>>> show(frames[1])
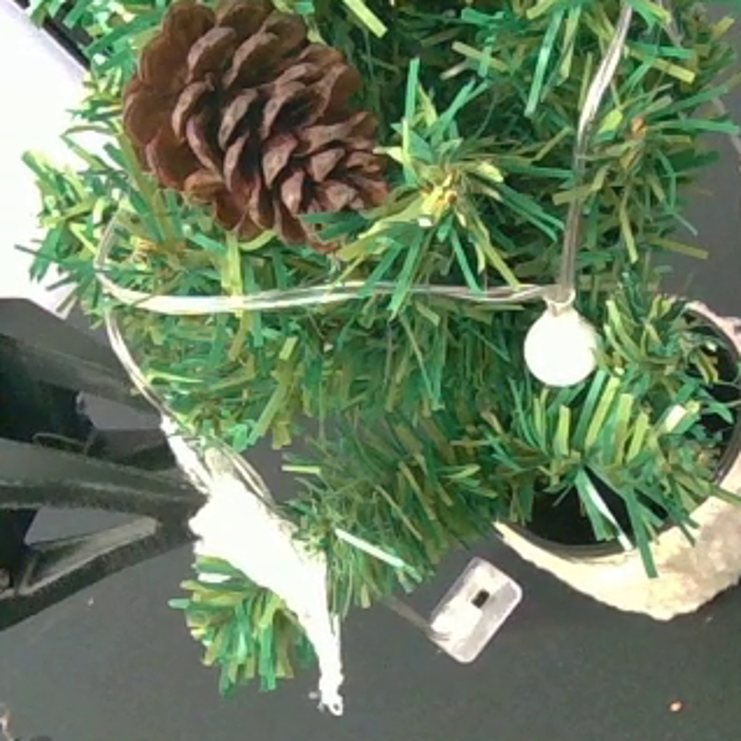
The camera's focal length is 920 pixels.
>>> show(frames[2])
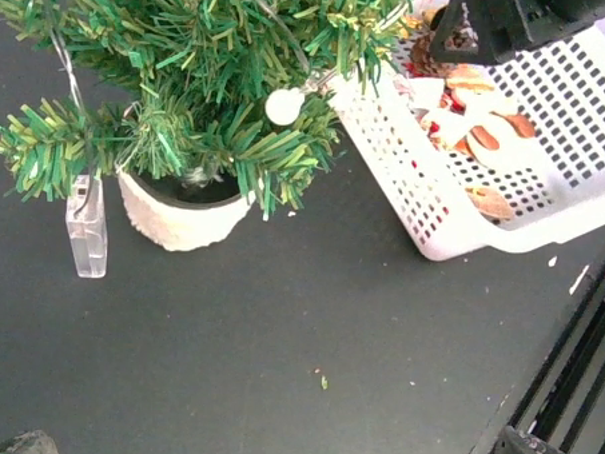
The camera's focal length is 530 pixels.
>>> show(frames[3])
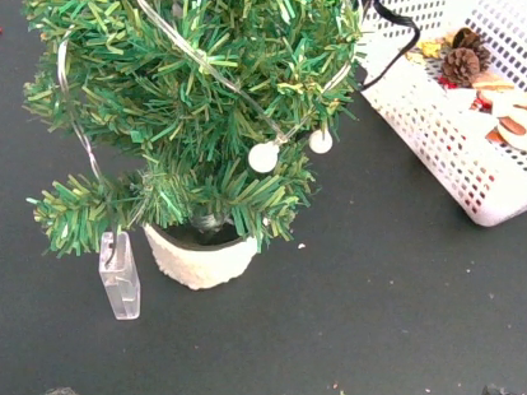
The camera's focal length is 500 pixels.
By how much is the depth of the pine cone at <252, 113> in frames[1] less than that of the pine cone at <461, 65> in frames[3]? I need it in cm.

46.1

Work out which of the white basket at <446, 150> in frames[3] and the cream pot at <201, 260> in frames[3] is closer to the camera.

cream pot

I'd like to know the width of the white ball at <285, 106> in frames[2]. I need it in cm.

1.6

